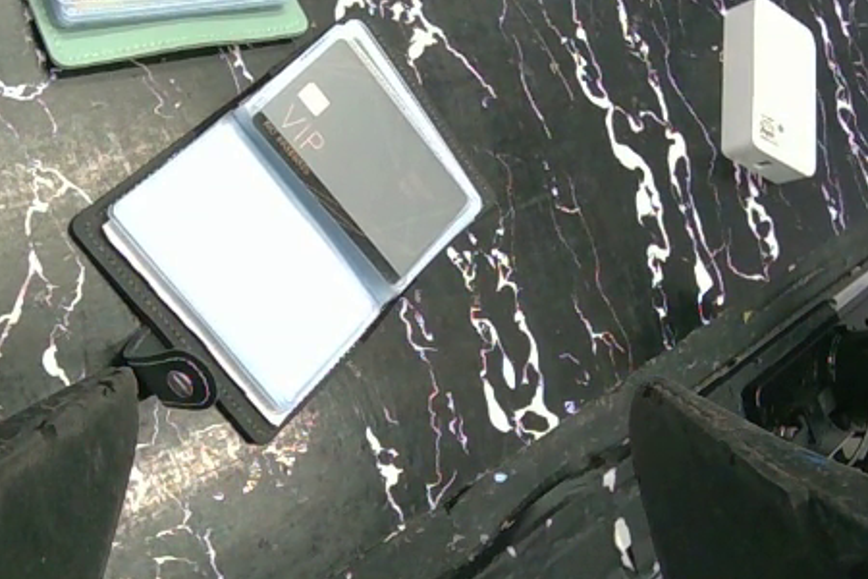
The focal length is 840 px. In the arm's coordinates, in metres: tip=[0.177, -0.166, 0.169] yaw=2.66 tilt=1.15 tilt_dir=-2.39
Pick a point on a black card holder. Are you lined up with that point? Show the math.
Black card holder: pixel (184, 377)
Going straight down, the gripper lands at: (102, 404)
Offset right in the picture ≈ 0.026 m
Offset up in the picture ≈ 0.009 m
Picture right, in the arm's axes = (cos(yaw), sin(yaw)) = (cos(2.66), sin(2.66)) = (-0.886, 0.463)
Picture up, in the arm's axes = (-sin(yaw), cos(yaw)) = (-0.463, -0.886)
Move = offset right * picture right + offset up * picture up = 0.026 * (-0.886, 0.463) + 0.009 * (-0.463, -0.886) = (-0.027, 0.004) m
New position = tip + move = (0.177, -0.166) + (-0.027, 0.004) = (0.150, -0.162) m
Distance to move = sqrt((-0.027)^2 + 0.004^2) = 0.027 m
Lined up (within 0.02 m)? 0.027 >= 0.02, so no
